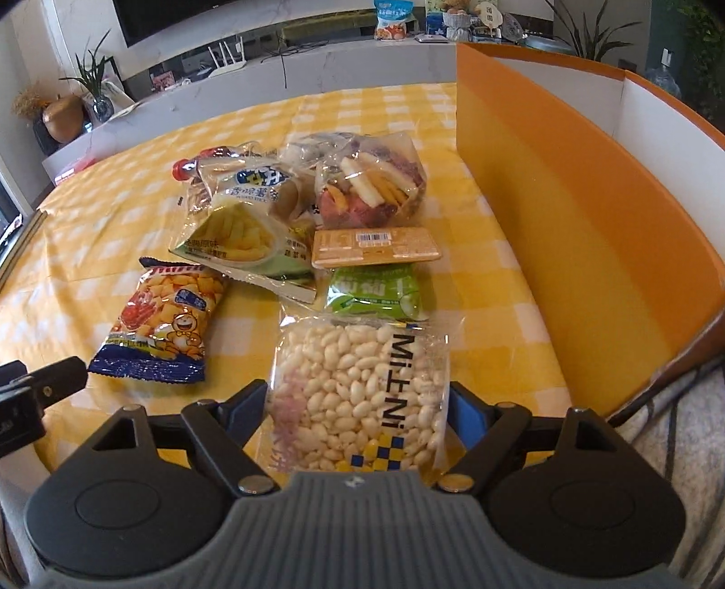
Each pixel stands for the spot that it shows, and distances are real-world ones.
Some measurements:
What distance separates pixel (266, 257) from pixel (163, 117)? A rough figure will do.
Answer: 1.84 metres
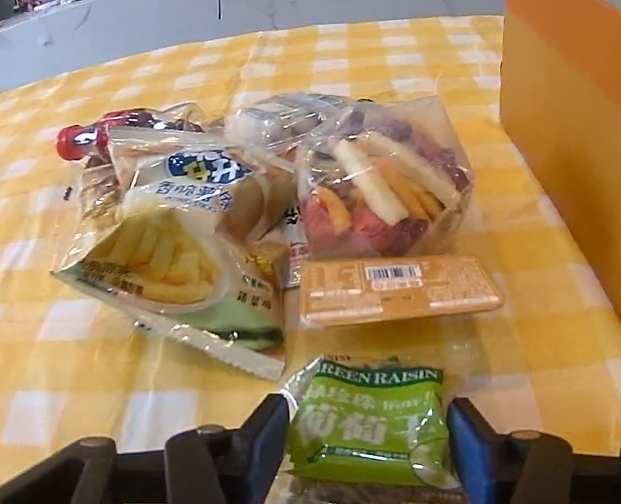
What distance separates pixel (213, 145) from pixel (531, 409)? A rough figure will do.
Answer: 0.18 metres
